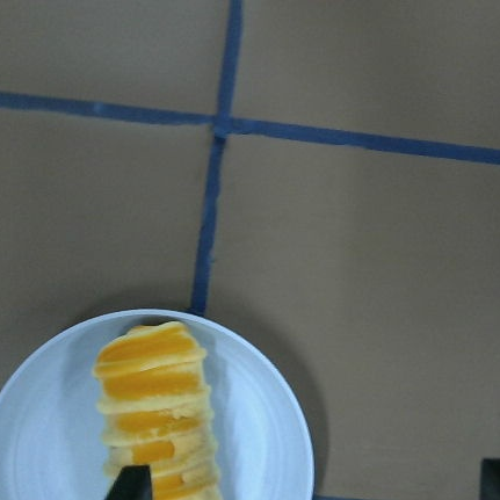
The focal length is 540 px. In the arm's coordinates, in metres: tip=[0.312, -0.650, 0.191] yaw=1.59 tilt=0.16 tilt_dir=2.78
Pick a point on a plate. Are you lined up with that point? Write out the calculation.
Plate: at (42, 484)
Spot straight below the gripper: (278, 388)
Error right in the picture ≈ -0.152 m
Error up in the picture ≈ -0.062 m
Picture right, in the arm's axes = (cos(yaw), sin(yaw)) = (cos(1.59), sin(1.59)) = (-0.019, 1.000)
Picture up, in the arm's axes = (-sin(yaw), cos(yaw)) = (-1.000, -0.019)
Move = error right * picture right + error up * picture up = -0.152 * (-0.019, 1.000) + (-0.062) * (-1.000, -0.019) = (0.065, -0.151) m
Goal = tip + move = (0.312, -0.650) + (0.065, -0.151) = (0.377, -0.801) m
Distance to move = sqrt(0.065^2 + (-0.151)^2) = 0.164 m
Lined up (within 0.02 m)? 0.164 >= 0.02, so no
